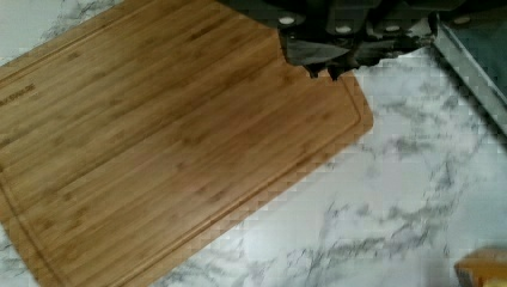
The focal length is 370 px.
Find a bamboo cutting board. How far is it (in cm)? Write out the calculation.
Pixel: (166, 124)
Opposite edges: (95, 18), (226, 229)
Size in pixels = sqrt((226 - 95)**2 + (229 - 18)**2) = 248 px
Real size ~ 29.2 cm
Distance from the camera = focal length * real size / size in pixels = 370 * 29.2 / 248 = 43.6 cm
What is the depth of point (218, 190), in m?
0.41
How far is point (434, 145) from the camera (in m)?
0.47
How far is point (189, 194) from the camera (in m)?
0.41
